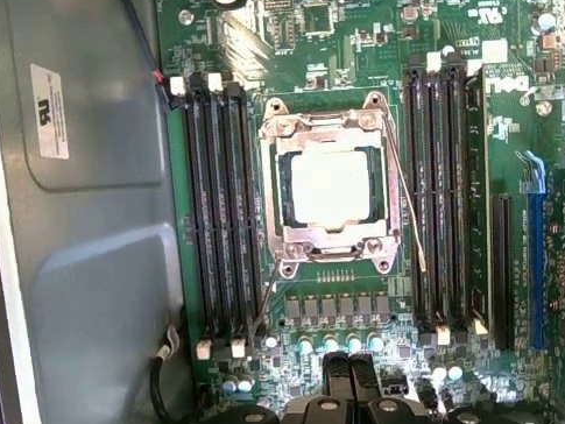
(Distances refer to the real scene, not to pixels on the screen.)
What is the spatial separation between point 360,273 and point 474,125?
0.10m

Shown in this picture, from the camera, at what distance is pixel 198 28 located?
26.6 centimetres

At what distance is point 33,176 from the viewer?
15.2 cm

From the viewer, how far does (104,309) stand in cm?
19.3

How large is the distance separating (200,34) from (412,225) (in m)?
0.16

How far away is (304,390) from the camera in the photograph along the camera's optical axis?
0.28 metres

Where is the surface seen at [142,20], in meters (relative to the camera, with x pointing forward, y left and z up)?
(0.252, 0.074, 0.102)

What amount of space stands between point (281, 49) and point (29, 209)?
0.541 feet

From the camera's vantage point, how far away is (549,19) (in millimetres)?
238

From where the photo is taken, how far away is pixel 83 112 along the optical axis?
0.612 feet

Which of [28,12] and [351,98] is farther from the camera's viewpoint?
[351,98]

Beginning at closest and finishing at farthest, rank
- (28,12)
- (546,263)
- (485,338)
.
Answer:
1. (28,12)
2. (546,263)
3. (485,338)

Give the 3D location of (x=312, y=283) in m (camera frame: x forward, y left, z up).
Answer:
(0.271, -0.018, -0.043)

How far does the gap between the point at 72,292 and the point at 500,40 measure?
0.807 ft

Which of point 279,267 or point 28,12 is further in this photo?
point 279,267

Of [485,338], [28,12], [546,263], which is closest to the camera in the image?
[28,12]

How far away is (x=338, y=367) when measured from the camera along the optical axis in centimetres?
14.0

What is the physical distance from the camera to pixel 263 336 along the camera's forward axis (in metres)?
0.27

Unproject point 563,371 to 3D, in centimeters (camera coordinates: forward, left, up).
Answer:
(22.6, -14.7, -8.3)

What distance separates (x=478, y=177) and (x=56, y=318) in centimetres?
20.4

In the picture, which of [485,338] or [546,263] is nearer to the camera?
[546,263]

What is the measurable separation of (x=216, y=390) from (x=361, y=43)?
22.4cm

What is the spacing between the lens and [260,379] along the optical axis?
0.28 metres
